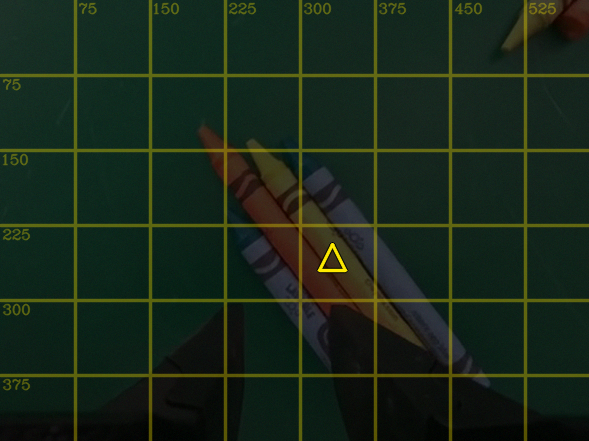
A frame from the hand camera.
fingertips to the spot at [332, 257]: 25 mm
